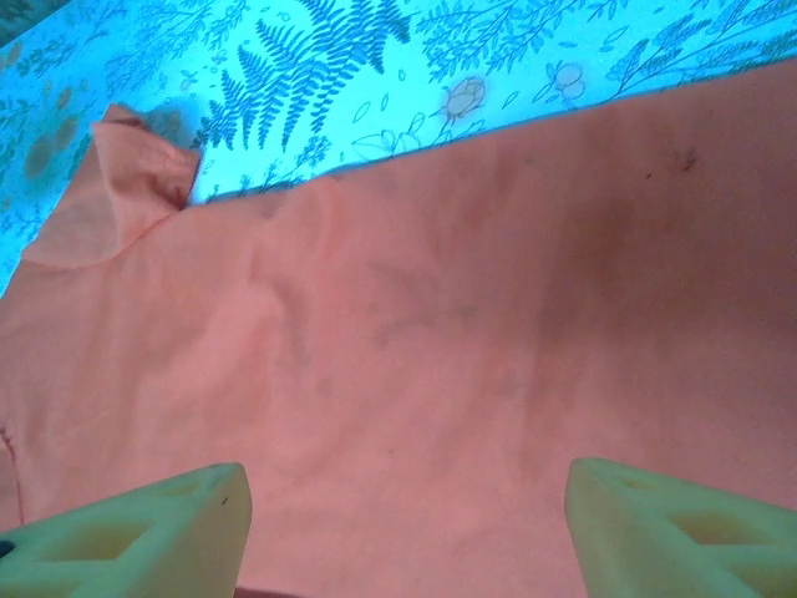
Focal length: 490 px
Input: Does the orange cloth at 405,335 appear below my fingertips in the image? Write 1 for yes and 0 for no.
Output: 0
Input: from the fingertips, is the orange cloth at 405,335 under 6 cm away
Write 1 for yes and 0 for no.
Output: 0
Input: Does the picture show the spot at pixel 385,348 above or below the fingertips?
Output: above
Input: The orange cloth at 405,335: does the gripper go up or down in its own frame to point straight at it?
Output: down
